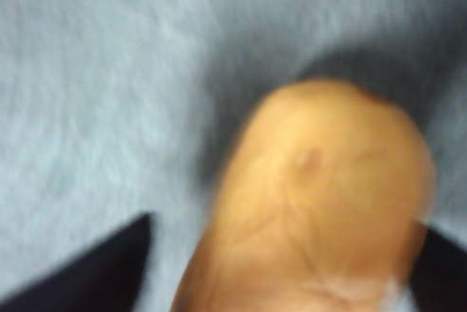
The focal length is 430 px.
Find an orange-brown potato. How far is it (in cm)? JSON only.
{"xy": [311, 241], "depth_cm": 8.7}
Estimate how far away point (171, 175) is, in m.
0.139
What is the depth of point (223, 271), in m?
0.092
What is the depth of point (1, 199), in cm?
15.1
